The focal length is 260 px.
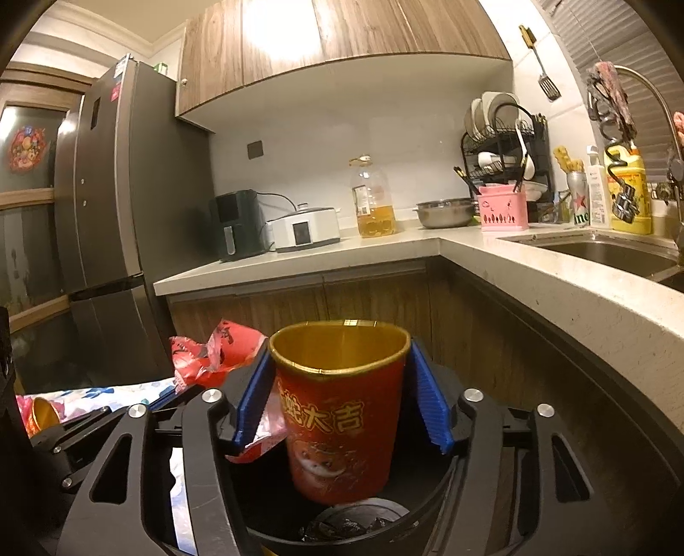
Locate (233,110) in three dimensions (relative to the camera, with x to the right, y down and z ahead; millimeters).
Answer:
(-520, -820, 1016)

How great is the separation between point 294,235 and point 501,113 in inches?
37.16

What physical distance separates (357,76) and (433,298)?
0.98 metres

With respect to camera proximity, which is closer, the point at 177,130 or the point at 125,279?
the point at 125,279

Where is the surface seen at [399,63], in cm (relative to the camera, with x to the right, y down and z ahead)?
(24.7, -90.0, 80.8)

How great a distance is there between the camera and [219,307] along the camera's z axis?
0.81 m

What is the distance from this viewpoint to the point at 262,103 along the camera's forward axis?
3.369 ft

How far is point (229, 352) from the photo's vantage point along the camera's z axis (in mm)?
160

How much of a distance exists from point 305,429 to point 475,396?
0.07 meters

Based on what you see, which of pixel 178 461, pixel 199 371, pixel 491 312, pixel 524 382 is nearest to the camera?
pixel 199 371

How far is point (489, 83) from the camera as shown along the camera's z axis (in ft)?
3.02

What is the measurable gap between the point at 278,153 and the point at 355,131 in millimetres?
403

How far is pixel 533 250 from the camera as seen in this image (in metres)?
0.32

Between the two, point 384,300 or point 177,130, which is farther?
point 177,130

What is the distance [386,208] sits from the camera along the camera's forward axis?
101.3cm

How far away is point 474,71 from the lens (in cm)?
81.8

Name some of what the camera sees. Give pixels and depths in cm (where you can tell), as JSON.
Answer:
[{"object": "small gold-lined cup", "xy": [41, 415]}, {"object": "L-shaped counter", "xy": [555, 278], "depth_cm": 18.5}, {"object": "fridge", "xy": [107, 213]}, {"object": "red paper cup", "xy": [342, 410], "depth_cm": 9.5}, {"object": "bin", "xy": [427, 509]}]

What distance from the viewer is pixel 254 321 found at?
31.68 inches
